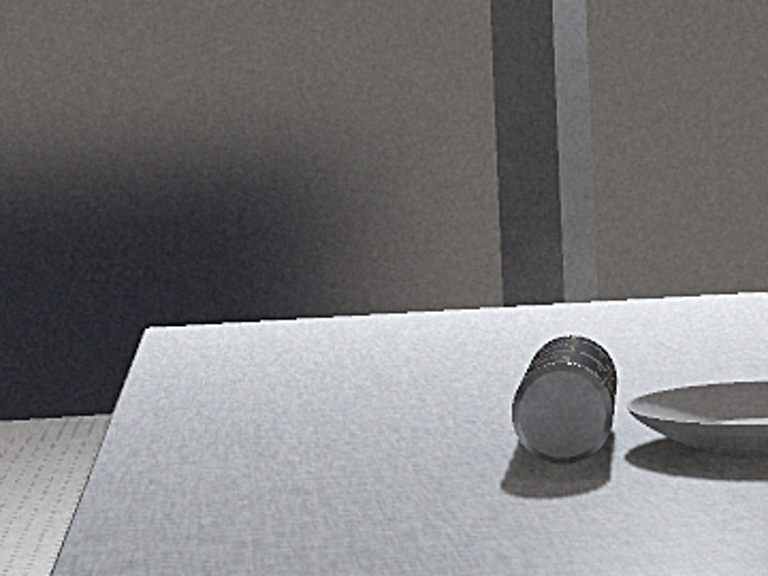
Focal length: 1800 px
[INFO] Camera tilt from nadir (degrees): 85
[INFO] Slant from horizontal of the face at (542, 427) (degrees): 90
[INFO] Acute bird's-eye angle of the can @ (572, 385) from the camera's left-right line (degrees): 82
